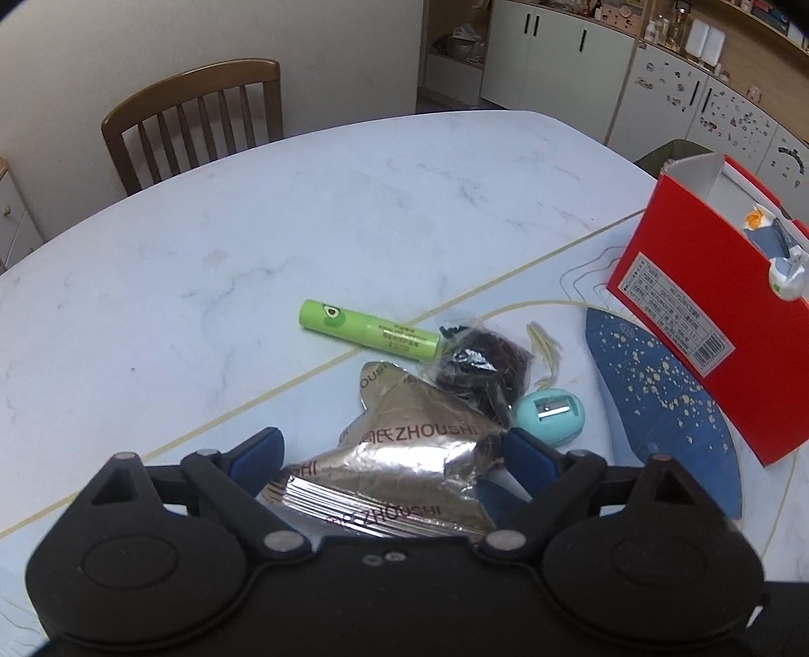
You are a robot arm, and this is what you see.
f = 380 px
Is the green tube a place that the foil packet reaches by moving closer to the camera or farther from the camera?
farther
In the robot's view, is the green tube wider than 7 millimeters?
yes
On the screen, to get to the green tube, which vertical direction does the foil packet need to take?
up
